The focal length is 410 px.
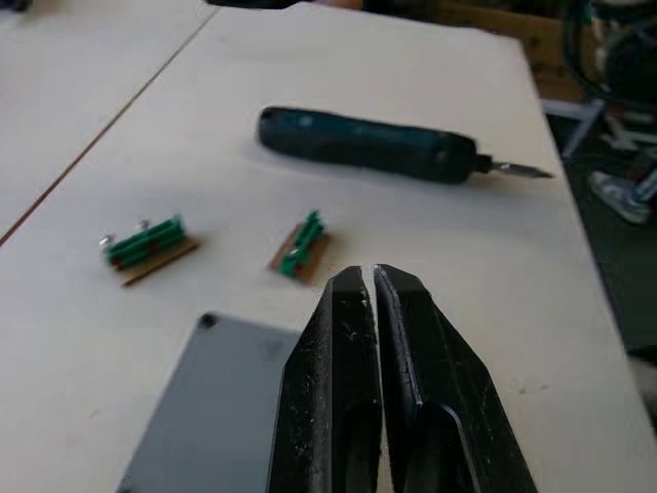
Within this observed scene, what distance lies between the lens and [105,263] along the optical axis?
0.25 metres

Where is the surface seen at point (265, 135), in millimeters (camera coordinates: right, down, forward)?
(-49, -84, 307)

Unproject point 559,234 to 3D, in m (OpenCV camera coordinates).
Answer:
(0.173, -0.008, 0.301)

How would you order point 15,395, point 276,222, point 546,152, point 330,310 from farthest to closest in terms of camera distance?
point 546,152, point 276,222, point 15,395, point 330,310

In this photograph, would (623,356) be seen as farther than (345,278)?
Yes

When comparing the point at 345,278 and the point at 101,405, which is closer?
the point at 345,278

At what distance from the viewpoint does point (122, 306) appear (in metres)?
0.23

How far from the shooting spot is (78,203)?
0.898 ft

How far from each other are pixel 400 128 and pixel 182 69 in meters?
0.24

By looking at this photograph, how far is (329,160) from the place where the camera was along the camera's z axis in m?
0.32

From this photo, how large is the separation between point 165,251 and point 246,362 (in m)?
0.13

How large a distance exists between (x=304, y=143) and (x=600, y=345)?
0.771 ft

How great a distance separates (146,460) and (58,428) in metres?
0.09

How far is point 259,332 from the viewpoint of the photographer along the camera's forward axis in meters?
0.17

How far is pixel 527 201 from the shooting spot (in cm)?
32.3

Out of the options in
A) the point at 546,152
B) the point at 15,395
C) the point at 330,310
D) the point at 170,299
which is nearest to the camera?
the point at 330,310

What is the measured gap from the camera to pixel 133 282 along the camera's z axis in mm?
239

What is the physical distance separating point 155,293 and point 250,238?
68 millimetres

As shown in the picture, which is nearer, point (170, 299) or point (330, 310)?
point (330, 310)

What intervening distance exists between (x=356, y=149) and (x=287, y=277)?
116 mm

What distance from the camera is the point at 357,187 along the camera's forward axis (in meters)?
0.31

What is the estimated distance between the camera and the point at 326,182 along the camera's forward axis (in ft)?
1.03

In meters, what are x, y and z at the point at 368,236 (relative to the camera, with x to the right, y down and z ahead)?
(0.027, -0.006, 0.281)
